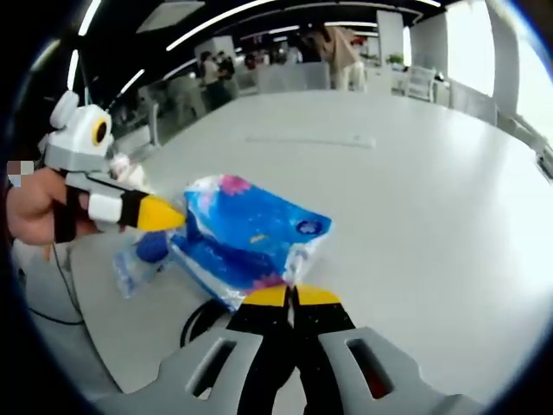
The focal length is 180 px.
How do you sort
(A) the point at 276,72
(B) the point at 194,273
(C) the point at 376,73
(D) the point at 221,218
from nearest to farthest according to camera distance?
1. (B) the point at 194,273
2. (D) the point at 221,218
3. (A) the point at 276,72
4. (C) the point at 376,73

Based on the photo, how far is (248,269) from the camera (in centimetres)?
12.9

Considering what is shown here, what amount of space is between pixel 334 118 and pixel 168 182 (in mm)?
458

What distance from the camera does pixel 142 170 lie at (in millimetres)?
300

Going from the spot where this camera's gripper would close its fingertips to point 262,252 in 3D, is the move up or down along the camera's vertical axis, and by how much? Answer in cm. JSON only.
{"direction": "up", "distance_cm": 2.1}

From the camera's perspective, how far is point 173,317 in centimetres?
14.7

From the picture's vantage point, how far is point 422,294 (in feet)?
0.41

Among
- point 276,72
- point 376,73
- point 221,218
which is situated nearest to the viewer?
point 221,218

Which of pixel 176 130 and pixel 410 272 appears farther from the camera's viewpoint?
pixel 176 130

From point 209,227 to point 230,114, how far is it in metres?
0.68

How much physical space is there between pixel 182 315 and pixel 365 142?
0.41 metres

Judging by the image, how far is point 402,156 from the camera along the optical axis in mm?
285

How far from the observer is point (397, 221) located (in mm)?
192

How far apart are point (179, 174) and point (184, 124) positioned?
4.33 m

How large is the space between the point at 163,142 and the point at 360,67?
3929 millimetres

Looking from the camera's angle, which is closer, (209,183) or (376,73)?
(209,183)

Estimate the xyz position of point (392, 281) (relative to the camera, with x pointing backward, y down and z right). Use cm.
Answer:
(-14.5, 7.6, 10.6)

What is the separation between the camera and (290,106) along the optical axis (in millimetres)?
598

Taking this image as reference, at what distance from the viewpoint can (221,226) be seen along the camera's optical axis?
15.2cm

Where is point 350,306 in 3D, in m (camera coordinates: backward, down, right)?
(-0.139, 0.093, 0.059)

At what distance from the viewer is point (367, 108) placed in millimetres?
498

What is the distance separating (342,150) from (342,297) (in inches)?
10.28

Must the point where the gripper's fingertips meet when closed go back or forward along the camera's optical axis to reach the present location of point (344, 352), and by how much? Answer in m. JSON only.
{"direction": "back", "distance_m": 0.083}

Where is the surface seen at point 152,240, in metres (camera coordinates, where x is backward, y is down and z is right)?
(-0.221, 0.057, -0.200)

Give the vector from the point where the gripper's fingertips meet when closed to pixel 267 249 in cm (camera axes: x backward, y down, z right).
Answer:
(-0.1, -2.2, -2.3)

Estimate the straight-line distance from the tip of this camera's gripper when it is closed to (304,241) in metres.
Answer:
0.03

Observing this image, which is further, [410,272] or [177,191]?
[177,191]
